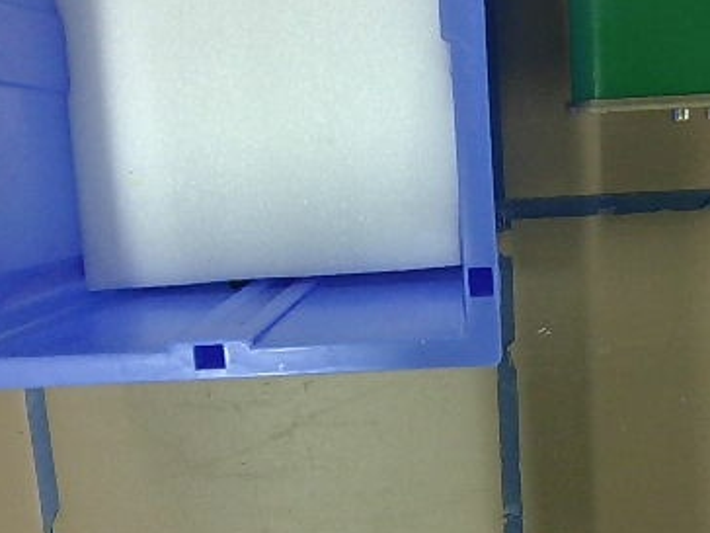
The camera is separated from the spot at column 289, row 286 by 42.0 centimeters.
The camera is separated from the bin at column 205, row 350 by 32.3 centimeters.
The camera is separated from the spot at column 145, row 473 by 48.5 centimeters.
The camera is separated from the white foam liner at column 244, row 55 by 41.4 centimeters.
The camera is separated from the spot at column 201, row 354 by 32.4 centimeters.
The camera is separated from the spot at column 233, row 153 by 41.9 centimeters.
